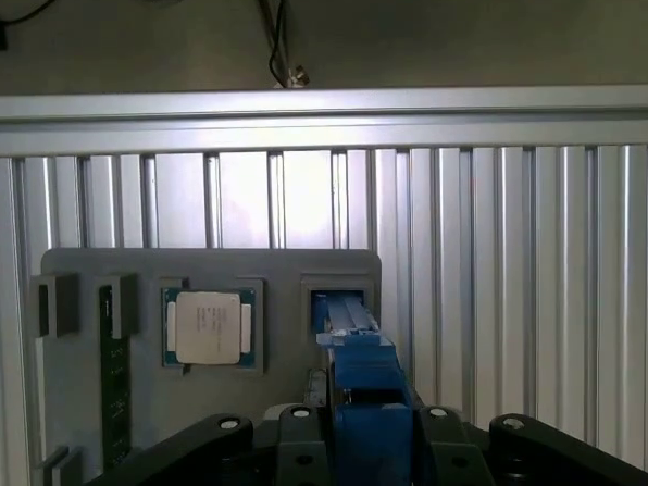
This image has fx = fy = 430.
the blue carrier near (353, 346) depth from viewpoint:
13 centimeters
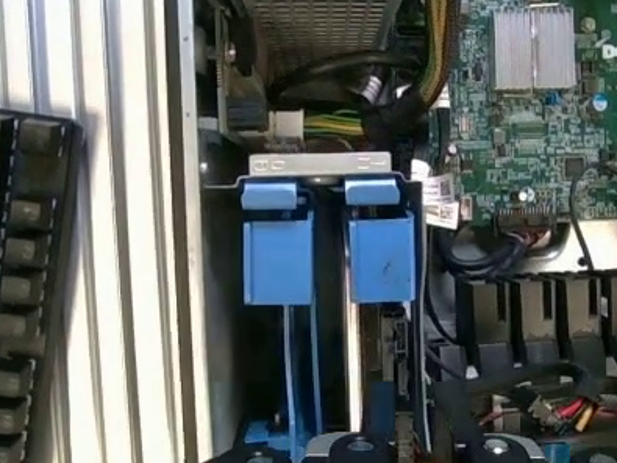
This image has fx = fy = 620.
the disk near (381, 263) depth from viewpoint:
19 centimeters
